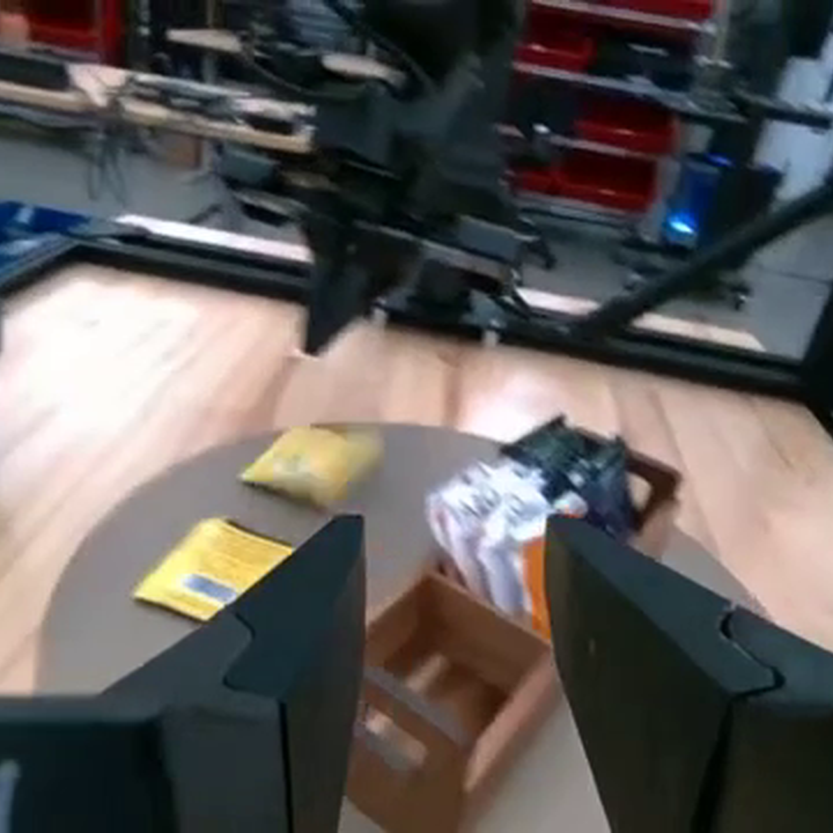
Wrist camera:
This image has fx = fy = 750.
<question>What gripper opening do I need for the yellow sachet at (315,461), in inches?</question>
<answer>That'd be about 2.9 inches.</answer>
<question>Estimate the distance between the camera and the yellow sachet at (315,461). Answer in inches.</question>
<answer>Estimated at 18.6 inches.</answer>
